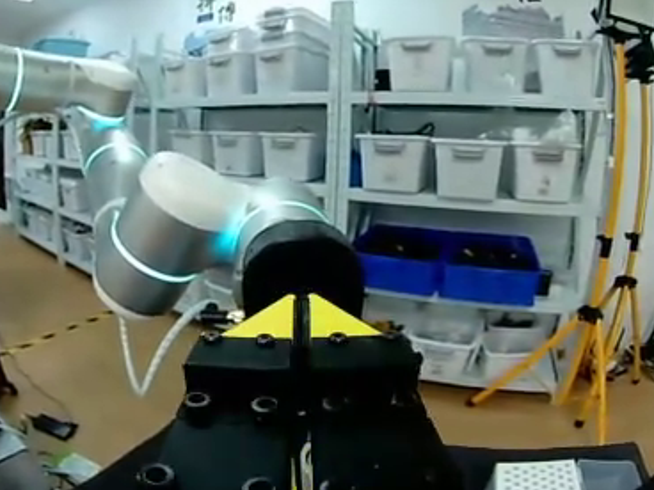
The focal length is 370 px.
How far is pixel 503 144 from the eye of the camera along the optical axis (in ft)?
4.08

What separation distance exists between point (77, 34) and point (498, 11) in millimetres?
3988

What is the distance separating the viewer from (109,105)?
1.727 feet

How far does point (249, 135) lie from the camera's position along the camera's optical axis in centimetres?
180.0

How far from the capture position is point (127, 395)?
149.1 centimetres

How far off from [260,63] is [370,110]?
0.62 metres

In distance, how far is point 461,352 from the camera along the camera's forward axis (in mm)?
1543

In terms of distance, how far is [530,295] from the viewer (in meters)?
1.37

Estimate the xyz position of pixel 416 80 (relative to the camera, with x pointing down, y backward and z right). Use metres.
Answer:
(-0.652, -1.389, 0.375)

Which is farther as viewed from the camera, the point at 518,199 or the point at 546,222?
the point at 546,222

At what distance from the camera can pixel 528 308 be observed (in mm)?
1395

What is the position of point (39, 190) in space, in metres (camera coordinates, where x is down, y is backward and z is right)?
(-0.366, -2.830, -2.756)

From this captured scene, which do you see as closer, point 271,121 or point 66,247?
point 271,121

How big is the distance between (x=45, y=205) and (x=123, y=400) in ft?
7.80

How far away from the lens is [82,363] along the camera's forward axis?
162.9 centimetres

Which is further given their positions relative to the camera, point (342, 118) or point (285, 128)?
point (285, 128)

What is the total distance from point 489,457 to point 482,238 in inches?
63.45

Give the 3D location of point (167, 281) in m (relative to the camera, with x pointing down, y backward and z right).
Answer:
(0.039, -0.333, -0.148)

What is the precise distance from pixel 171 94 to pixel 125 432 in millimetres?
1783

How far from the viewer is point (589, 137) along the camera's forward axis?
4.693ft

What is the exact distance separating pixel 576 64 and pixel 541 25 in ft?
2.05

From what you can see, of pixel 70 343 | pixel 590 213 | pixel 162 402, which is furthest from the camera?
pixel 70 343

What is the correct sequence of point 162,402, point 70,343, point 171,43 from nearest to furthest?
1. point 162,402
2. point 70,343
3. point 171,43
